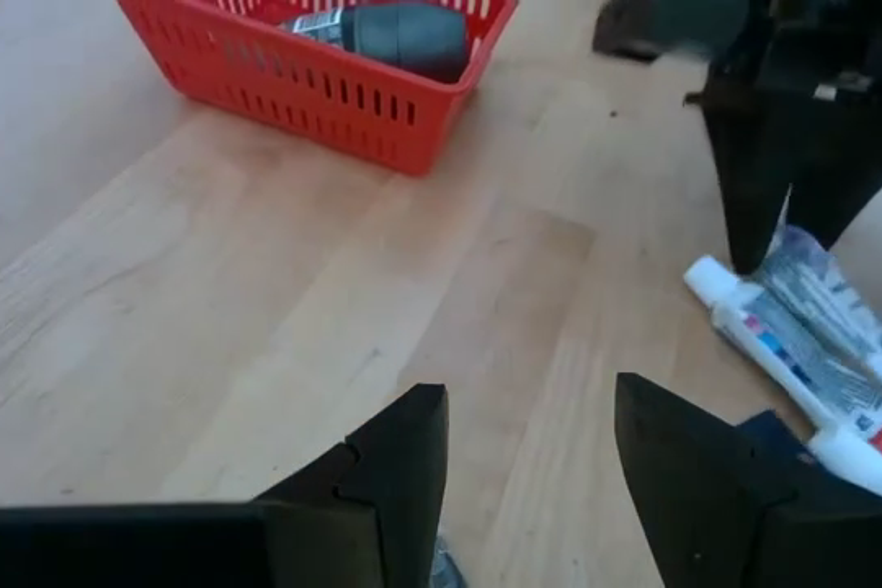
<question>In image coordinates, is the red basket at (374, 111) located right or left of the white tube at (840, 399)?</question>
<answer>Left</answer>
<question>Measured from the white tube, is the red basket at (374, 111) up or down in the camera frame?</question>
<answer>Up</answer>
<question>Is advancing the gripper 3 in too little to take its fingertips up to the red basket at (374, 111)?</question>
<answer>Yes</answer>
